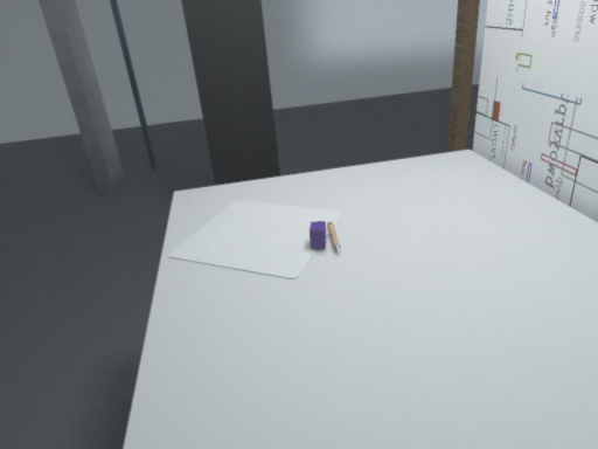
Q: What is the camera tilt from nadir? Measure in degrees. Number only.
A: 63
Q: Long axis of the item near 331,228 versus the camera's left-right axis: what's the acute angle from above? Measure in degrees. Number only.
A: 86
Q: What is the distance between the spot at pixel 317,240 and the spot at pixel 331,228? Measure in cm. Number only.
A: 6
